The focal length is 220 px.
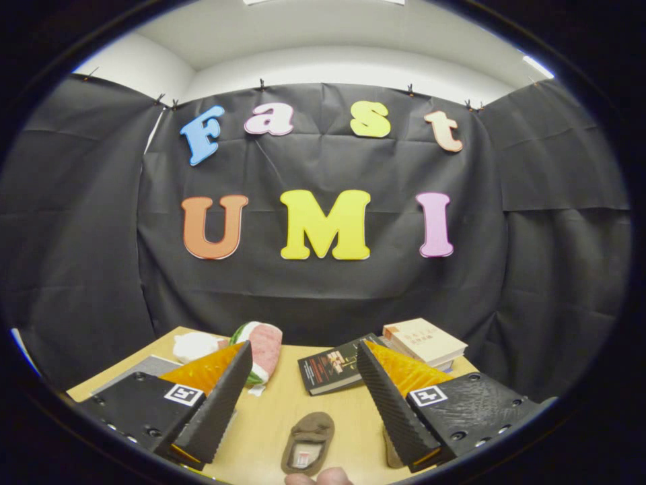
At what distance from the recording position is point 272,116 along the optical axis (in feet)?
2.674

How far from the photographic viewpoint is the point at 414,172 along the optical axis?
822 millimetres

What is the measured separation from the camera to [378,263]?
814 mm

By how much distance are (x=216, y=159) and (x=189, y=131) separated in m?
0.320

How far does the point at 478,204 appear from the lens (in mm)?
813

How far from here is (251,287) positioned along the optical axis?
2.684 feet

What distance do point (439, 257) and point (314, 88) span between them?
1087mm

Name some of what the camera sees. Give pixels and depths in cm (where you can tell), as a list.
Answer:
- wooden table [280,397]: 41.0 cm
- brown slip-on shoe [307,440]
- dark book [329,368]: 49.2 cm

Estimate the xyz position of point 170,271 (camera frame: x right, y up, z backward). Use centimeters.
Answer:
(-69.3, -14.7, -80.4)

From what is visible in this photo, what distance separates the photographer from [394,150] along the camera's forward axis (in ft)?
2.715

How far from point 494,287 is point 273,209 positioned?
3.679 ft

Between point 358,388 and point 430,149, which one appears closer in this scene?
point 358,388

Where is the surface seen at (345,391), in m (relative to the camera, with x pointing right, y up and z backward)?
(0.066, -0.456, -0.444)

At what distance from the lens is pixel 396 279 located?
806mm

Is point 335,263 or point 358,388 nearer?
point 358,388

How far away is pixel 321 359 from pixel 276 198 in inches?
26.63

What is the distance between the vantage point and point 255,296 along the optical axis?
32.09 inches
